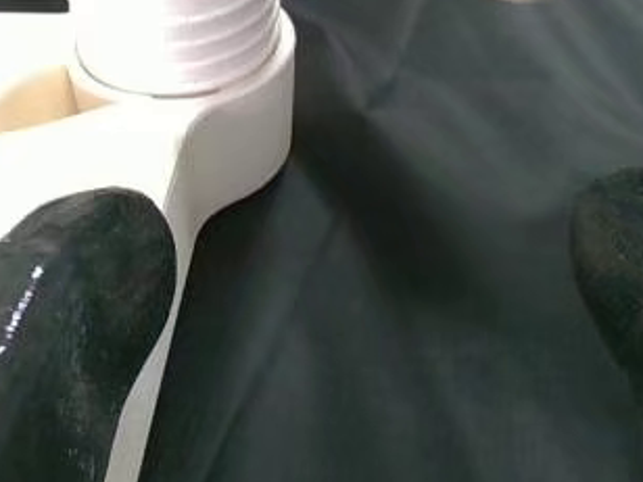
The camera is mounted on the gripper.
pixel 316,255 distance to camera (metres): 0.205
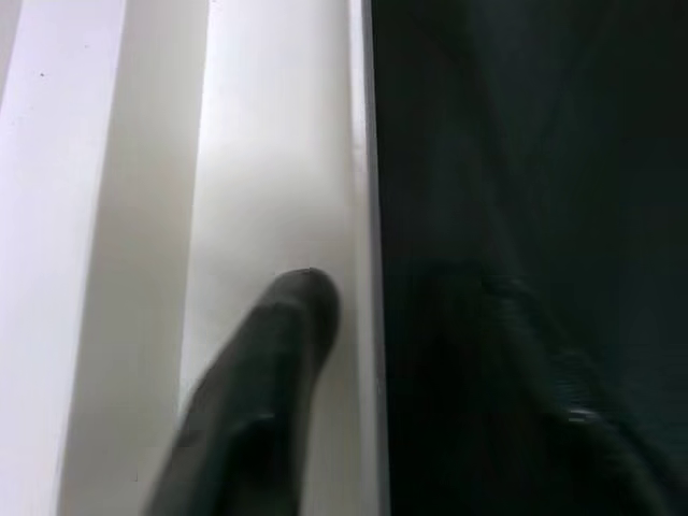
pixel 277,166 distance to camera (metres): 0.143
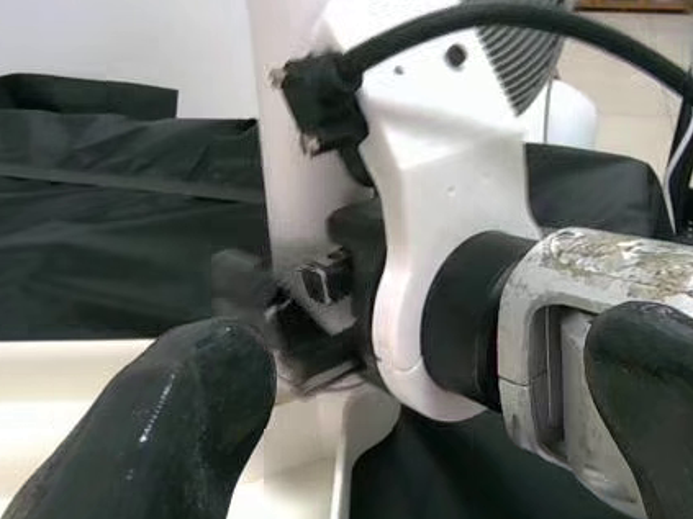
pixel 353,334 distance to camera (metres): 0.207
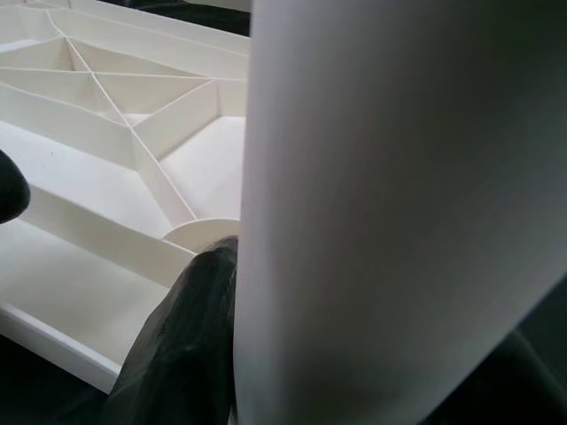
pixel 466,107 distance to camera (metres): 0.046
